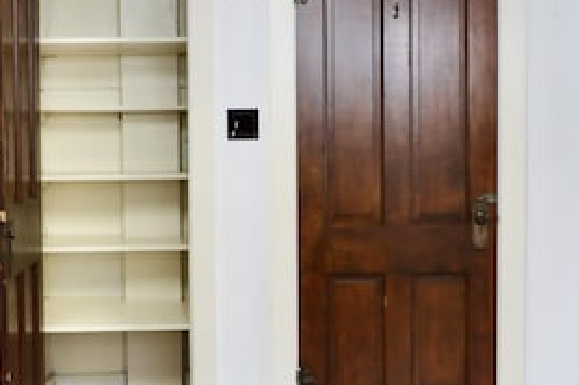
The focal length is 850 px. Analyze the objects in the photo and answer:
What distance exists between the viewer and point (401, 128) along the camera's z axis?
3.28 m

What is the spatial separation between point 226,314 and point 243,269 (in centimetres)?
19

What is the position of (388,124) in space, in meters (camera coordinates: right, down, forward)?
(0.38, -0.26, 3.27)

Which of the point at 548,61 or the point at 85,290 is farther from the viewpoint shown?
the point at 85,290

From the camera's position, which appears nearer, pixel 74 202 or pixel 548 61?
pixel 548 61

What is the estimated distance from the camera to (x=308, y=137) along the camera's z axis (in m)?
3.28

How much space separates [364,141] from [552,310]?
1.00m

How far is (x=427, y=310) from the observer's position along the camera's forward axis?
3.33 metres

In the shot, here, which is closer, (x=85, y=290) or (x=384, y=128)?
(x=384, y=128)

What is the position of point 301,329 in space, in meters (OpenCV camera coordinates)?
(0.05, 0.53, 3.34)

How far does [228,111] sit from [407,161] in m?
0.72

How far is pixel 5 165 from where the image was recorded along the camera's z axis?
2849 millimetres

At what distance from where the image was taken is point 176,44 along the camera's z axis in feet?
11.9

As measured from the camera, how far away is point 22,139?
3056 mm

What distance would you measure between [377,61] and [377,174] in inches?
17.1

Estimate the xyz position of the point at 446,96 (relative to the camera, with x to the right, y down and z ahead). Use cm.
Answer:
(61, -37, 326)

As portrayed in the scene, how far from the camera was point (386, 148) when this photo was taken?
3.28 meters

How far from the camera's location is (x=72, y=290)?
404 cm

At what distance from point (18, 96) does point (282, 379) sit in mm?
1432

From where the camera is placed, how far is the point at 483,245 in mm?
3288

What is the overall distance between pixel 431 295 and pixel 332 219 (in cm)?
49
